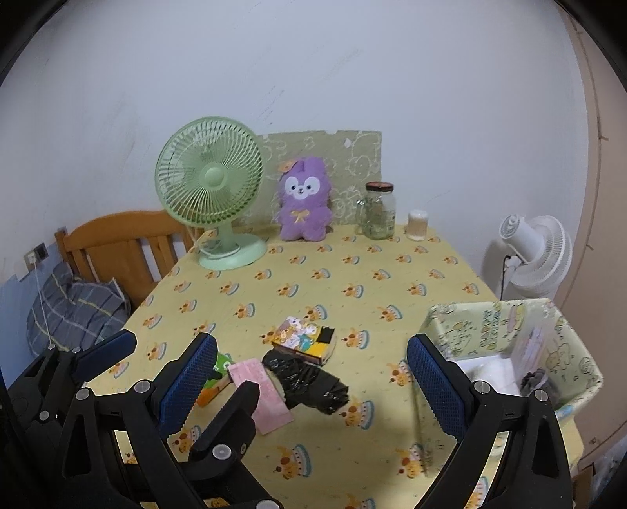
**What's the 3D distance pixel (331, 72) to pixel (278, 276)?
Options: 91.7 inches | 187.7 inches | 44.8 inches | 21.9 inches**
21.9 inches

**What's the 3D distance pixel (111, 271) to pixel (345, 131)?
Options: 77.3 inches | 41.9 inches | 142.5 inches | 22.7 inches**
41.9 inches

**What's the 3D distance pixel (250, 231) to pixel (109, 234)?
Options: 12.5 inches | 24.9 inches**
24.9 inches

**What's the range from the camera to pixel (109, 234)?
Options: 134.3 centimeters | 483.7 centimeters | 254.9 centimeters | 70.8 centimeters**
70.8 centimeters

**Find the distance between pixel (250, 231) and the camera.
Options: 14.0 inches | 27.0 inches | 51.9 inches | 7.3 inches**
27.0 inches

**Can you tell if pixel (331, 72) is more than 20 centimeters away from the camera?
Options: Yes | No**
Yes

